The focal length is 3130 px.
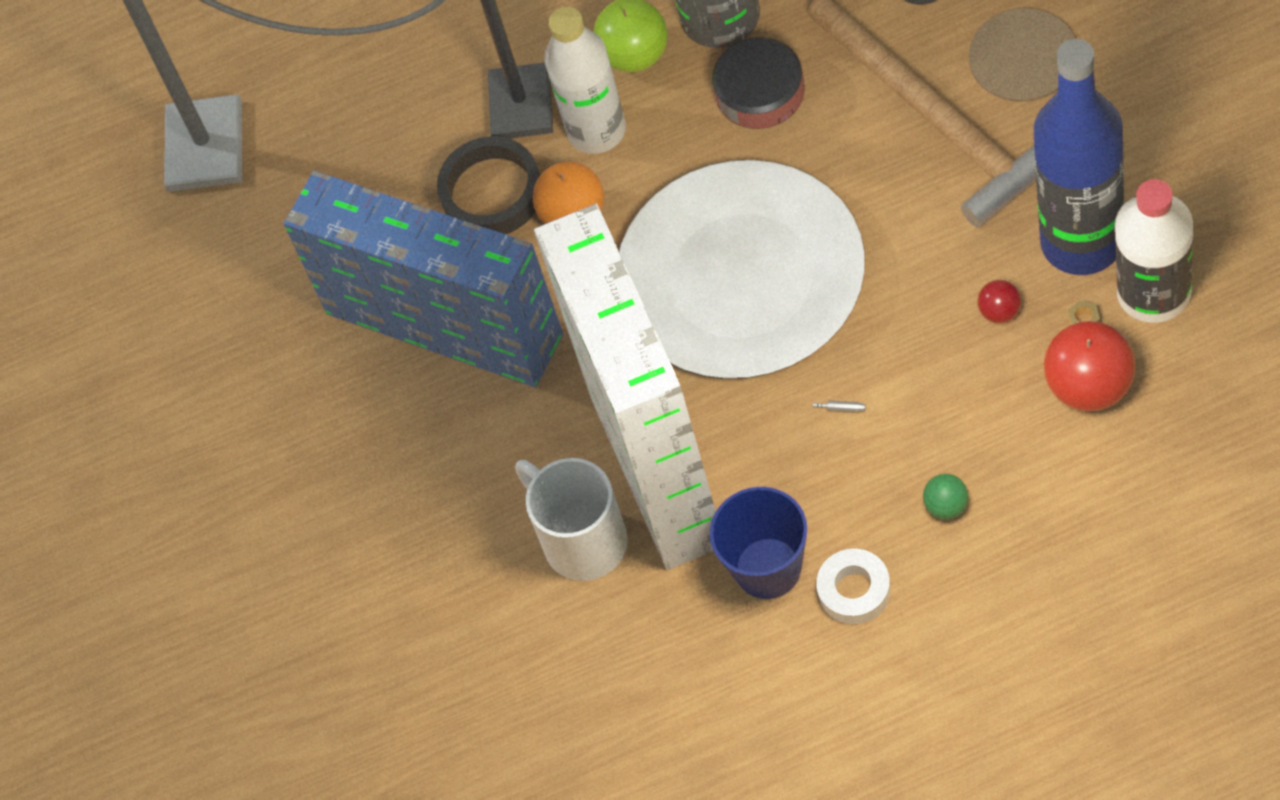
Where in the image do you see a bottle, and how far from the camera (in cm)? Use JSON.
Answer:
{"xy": [1078, 168], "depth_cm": 265.4}

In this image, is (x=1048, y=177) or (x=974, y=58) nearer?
(x=1048, y=177)

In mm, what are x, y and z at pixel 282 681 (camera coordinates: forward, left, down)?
(2743, 313, 247)

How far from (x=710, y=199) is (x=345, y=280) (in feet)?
1.14

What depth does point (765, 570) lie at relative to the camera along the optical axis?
2.72 meters

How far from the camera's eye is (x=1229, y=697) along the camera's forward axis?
8.569ft

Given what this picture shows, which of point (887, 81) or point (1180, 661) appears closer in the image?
point (1180, 661)

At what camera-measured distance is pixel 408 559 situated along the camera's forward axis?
2.78m

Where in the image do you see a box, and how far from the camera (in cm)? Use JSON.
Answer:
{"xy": [425, 278], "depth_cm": 273.1}

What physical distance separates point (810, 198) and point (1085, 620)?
1.586ft

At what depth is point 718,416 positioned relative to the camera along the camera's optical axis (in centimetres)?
280.2

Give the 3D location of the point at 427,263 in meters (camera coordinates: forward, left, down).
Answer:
(2.723, 0.185, -0.119)

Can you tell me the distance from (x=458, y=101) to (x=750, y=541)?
1.833 ft

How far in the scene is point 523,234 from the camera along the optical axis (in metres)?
2.92

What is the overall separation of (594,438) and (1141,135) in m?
0.58

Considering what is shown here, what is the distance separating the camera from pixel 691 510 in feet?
8.73

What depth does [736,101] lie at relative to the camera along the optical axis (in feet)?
9.55

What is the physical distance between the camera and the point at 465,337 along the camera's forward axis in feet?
9.22
